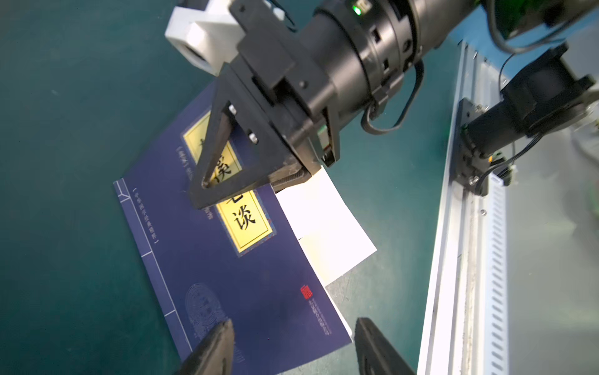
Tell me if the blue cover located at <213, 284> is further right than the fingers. No.
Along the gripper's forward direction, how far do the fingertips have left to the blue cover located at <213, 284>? About 0.043 metres.
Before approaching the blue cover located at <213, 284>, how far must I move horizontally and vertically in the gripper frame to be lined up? Left by 0.060 metres and down by 0.035 metres.
